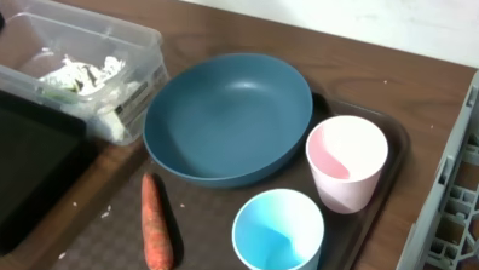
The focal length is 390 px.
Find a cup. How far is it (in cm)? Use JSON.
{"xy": [280, 220], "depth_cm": 36.3}
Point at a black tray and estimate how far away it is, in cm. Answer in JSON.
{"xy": [5, 153], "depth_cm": 51.9}
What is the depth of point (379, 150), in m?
0.366
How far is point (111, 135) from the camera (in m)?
0.489
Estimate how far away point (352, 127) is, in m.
0.384
